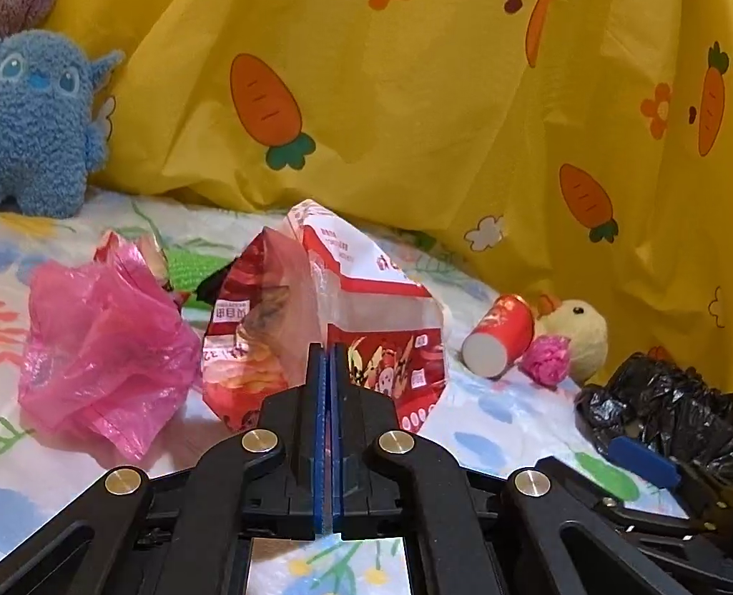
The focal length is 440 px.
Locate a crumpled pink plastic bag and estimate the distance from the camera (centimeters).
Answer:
[104,353], 16.6 centimeters

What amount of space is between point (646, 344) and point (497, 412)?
0.52 meters

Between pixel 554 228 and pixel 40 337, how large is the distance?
0.77 m

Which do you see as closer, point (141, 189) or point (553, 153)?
point (141, 189)

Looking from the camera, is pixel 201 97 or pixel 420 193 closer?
pixel 201 97

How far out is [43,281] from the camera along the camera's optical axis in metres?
0.18

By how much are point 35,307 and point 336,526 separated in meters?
0.20

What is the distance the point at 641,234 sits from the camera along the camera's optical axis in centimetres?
62.6

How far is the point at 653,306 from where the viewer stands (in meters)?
0.65

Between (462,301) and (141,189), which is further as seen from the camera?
(462,301)

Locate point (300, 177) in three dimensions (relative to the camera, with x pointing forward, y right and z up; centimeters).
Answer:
(55.8, -8.7, 15.9)

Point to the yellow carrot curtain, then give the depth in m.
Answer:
(405, 8), 0.445 m

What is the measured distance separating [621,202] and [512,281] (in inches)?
9.48

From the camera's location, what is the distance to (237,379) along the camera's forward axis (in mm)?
154

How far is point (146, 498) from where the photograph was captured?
0.209ft

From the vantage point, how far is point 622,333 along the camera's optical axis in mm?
737

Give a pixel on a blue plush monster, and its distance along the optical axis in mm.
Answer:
(25, 124), 292 mm

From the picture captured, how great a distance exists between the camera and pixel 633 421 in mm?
405

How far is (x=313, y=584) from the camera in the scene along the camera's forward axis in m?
0.18

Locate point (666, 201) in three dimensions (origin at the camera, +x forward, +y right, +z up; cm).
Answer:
(59.8, 51.2, 14.4)
